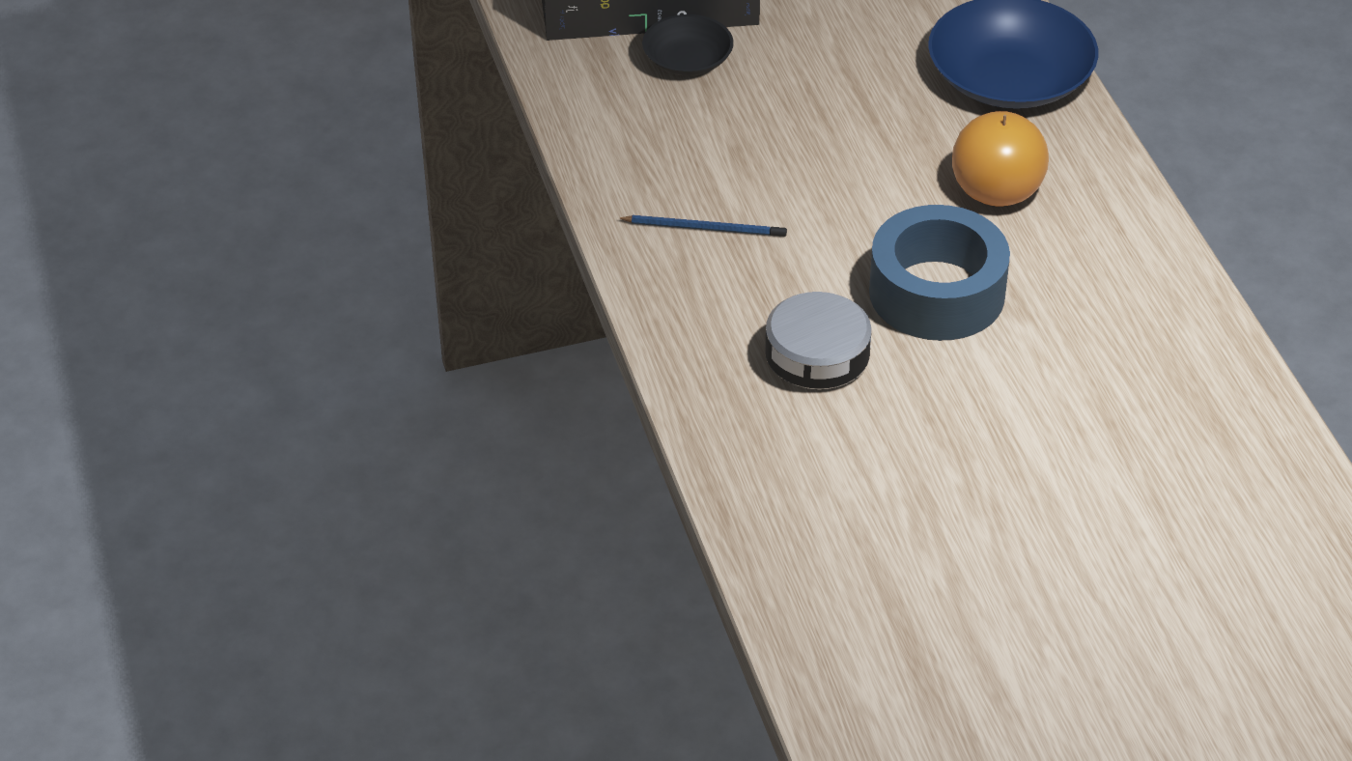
What's the camera's distance to the can at <818, 340>?
[a] 212 cm [b] 145 cm [c] 99 cm
[a] 212 cm

Let me check the distance from the bowl at <1013, 51> to the pencil at <706, 225>.
[a] 76 cm [b] 37 cm [c] 53 cm
[b] 37 cm

Which is the more distant of the surface at <216, 1> and the pencil at <706, 225>?
[a] the surface at <216, 1> [b] the pencil at <706, 225>
[a] the surface at <216, 1>

